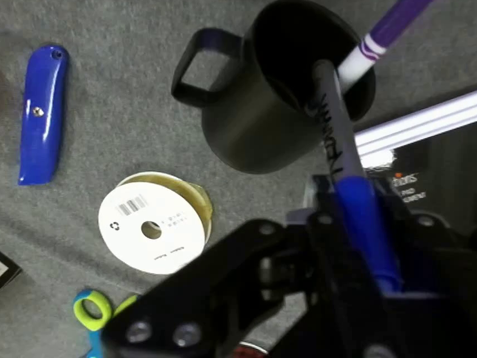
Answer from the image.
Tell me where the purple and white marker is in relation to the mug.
The purple and white marker is in the mug.

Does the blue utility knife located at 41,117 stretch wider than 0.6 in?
Yes.

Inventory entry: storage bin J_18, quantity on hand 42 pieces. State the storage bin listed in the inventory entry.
The storage bin is J_18.

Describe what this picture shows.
A black gripper holds a marker over a dark mug on a grey cloth, with a blue utility knife, a spool, scissors and other items around it.

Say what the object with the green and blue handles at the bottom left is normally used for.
Cutting paper or fabric

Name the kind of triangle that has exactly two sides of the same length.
An isosceles triangle

